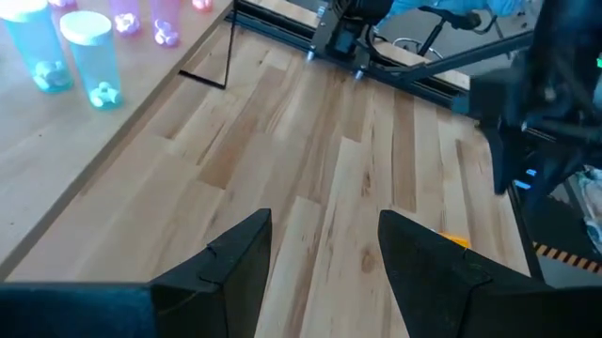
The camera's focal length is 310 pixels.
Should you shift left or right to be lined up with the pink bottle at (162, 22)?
left
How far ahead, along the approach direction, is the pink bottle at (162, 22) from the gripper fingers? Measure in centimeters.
20.5cm
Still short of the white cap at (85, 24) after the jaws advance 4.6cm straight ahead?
yep
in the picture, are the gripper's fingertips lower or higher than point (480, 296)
higher
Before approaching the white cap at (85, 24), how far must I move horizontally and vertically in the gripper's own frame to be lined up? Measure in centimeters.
left 14.6cm, up 7.7cm
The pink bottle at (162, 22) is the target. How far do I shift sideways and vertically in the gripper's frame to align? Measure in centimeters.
left 13.8cm, up 8.9cm
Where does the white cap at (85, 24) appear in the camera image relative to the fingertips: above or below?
above
